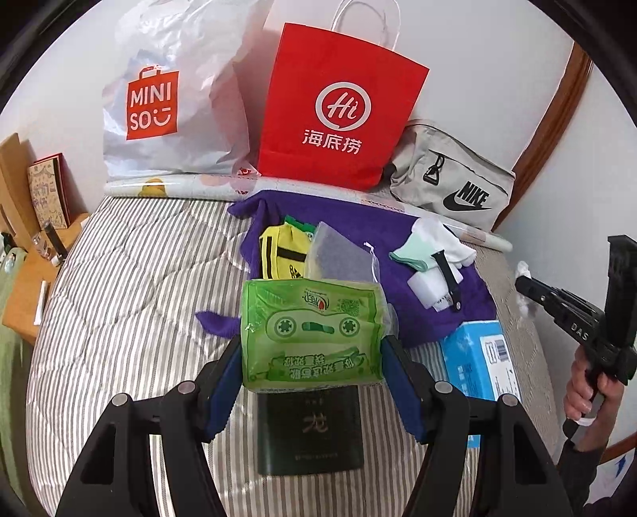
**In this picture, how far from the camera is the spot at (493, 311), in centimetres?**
approx. 30.1 cm

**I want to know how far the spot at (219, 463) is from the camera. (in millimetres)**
approx. 158 mm

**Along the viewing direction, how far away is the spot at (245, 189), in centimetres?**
approx. 32.2 cm

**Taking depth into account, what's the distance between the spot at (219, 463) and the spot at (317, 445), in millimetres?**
approx. 101 mm

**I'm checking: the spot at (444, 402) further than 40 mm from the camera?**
yes

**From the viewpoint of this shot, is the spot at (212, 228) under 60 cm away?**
yes

